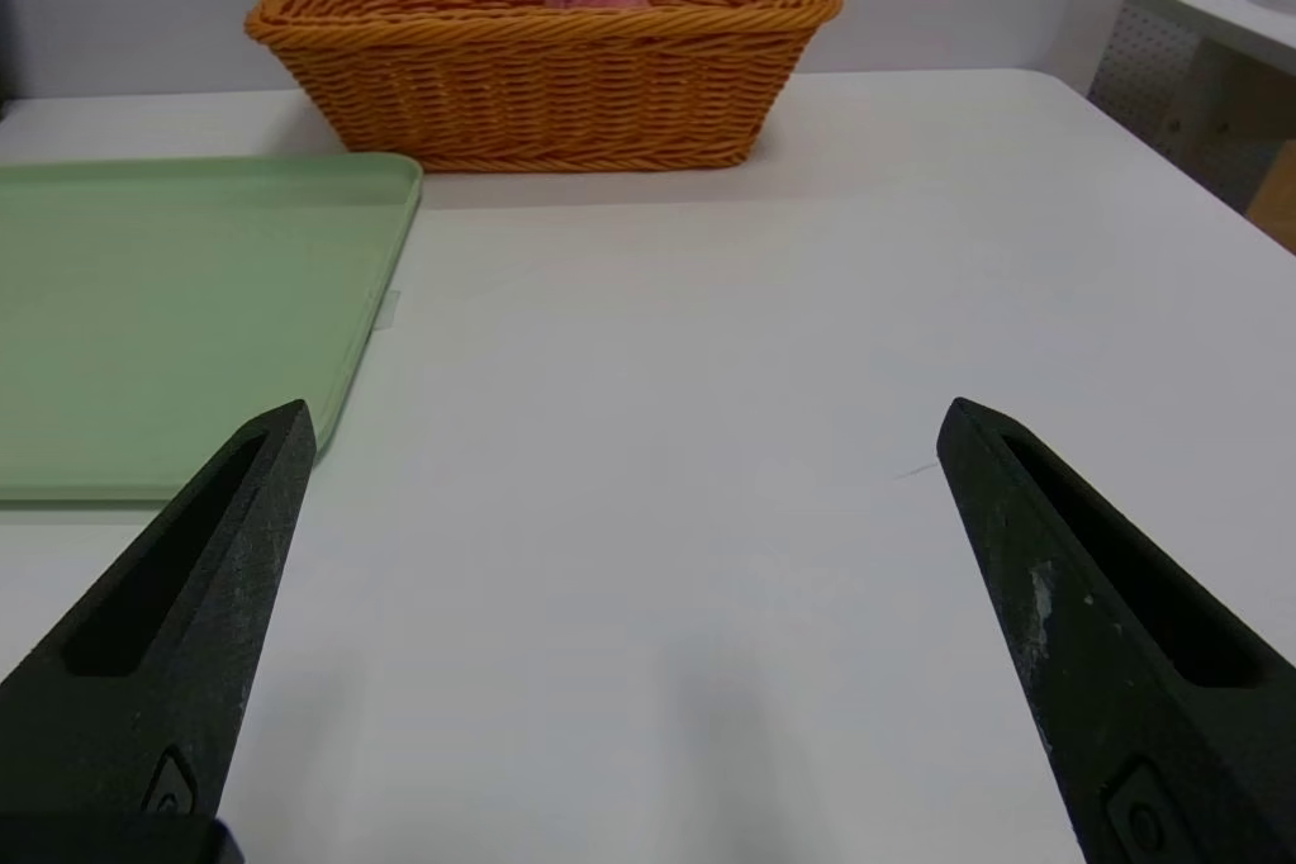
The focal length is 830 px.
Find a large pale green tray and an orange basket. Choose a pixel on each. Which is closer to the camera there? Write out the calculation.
Large pale green tray: pixel (24, 327), depth ≈ 35.4 cm
Orange basket: pixel (464, 84), depth ≈ 40.9 cm
Comparison: 35.4 < 40.9
Closer to the camera: large pale green tray
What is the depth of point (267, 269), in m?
0.382
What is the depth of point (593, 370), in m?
0.316
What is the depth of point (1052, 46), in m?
0.544
